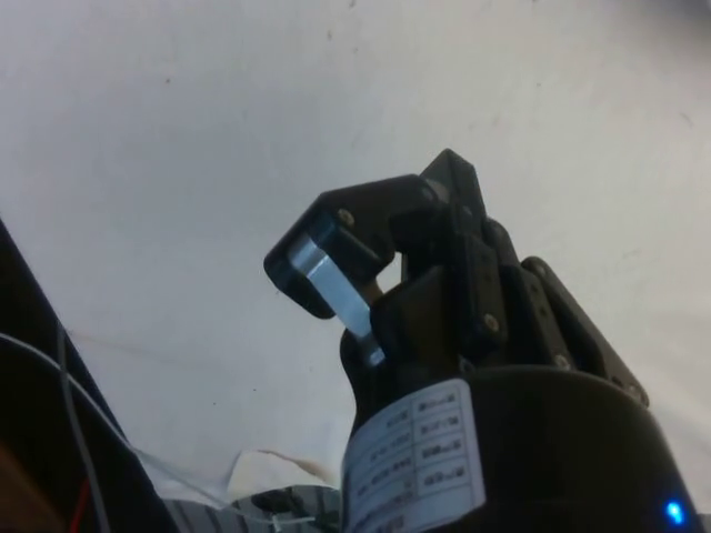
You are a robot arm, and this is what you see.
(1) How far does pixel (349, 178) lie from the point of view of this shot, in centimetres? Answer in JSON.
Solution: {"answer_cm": 51.0}
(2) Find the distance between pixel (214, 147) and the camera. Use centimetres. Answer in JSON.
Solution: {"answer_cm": 49.3}
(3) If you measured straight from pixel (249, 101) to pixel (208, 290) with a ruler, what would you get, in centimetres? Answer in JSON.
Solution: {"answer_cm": 20.5}
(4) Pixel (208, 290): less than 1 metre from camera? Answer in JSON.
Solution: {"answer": true}
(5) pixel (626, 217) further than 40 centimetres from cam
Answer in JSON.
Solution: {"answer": true}
